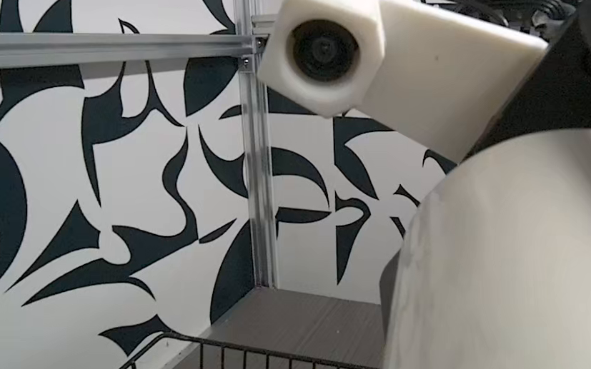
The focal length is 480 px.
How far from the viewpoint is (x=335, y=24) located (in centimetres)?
13.9

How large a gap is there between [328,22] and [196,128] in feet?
2.224

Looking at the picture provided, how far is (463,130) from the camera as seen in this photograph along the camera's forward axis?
155mm

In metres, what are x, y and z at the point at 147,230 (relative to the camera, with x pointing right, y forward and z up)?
(-0.201, 0.729, -0.059)

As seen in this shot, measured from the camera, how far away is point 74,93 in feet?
1.997

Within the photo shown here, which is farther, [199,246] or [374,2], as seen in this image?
[199,246]

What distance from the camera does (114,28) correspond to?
0.639 m

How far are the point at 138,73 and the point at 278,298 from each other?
17.06 inches

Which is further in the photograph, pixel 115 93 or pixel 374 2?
pixel 115 93

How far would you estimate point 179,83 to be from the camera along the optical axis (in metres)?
0.752

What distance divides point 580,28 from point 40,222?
59.6 cm

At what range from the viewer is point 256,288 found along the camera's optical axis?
94.4 centimetres

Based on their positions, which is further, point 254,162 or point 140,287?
point 254,162

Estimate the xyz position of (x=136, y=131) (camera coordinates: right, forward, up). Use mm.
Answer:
(-207, 693, 69)

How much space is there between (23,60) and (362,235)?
561mm

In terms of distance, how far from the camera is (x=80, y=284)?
0.637m

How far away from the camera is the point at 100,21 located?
2.033 feet

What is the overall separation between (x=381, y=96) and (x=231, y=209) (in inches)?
29.64

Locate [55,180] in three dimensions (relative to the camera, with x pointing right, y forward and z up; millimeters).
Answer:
(-263, 597, 5)

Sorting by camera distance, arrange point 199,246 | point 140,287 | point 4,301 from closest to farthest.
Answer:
point 4,301
point 140,287
point 199,246

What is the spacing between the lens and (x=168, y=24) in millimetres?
715

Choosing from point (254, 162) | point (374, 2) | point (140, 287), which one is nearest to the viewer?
point (374, 2)

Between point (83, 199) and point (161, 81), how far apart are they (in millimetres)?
190
